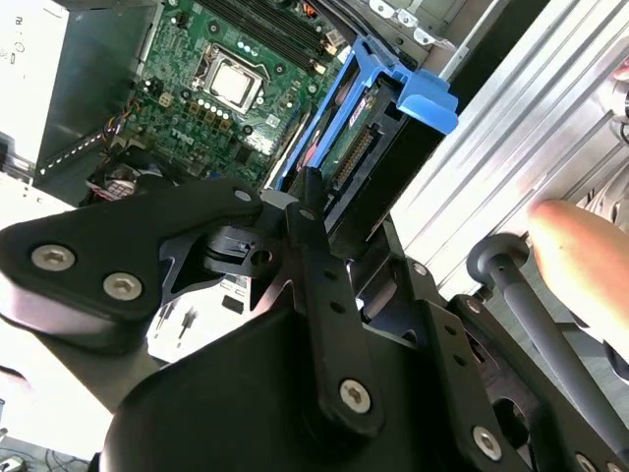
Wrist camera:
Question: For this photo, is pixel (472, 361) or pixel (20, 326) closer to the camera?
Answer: pixel (20, 326)

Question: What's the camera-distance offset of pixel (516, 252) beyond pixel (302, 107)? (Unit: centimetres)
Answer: 9.3

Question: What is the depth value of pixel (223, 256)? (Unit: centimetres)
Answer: 11.2

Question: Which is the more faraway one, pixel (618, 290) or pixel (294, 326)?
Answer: pixel (618, 290)

